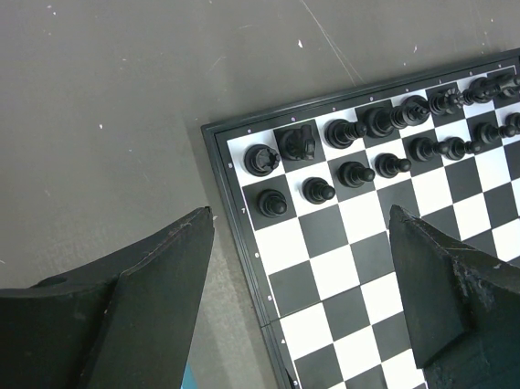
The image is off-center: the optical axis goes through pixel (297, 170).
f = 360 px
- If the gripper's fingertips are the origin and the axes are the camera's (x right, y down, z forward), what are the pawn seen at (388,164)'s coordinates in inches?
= (2.9, -0.9, 5.5)
